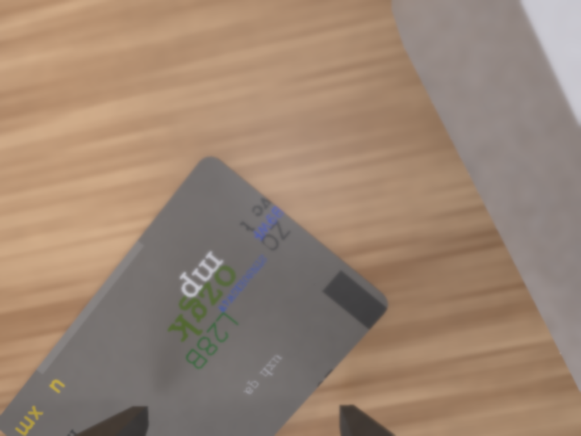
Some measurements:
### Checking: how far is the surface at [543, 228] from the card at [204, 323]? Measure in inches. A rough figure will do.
Approx. 3 inches

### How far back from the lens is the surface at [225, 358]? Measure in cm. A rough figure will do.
Approx. 11 centimeters

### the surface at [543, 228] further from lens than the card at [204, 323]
No

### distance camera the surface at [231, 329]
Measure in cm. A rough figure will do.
Approx. 11 centimeters

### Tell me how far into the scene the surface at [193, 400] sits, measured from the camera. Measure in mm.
Approx. 108 millimeters

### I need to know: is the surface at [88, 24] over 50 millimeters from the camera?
Yes

